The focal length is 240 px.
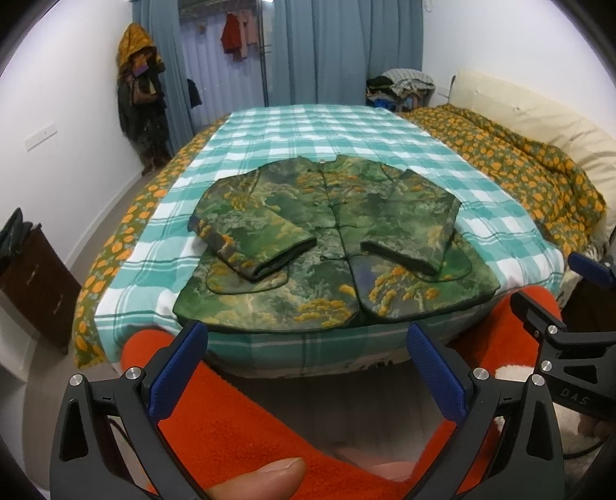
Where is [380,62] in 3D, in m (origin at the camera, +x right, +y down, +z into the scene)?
(0.852, -2.206, 1.926)

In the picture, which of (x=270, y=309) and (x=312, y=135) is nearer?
(x=270, y=309)

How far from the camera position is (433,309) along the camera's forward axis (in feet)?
1.01

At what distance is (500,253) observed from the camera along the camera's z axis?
1.389 ft

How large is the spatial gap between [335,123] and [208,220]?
3.617 feet

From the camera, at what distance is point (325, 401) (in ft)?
2.16

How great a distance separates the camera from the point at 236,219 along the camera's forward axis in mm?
460

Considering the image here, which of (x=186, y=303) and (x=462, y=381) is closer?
(x=462, y=381)

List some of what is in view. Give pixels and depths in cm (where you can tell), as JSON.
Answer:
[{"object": "dark wooden cabinet", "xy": [34, 284]}, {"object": "checked teal bedspread", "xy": [315, 130], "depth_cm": 108.0}]

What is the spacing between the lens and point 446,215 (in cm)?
42.1

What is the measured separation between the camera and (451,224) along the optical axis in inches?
16.16

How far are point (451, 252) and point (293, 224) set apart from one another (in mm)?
307

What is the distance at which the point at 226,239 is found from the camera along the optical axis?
40.4cm

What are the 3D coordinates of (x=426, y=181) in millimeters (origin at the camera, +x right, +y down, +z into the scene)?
(304, -191, 521)

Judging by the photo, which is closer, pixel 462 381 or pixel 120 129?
pixel 462 381

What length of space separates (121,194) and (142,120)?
2.649 feet

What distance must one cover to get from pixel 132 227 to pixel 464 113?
194.1 centimetres

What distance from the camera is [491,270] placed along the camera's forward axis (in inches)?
13.54
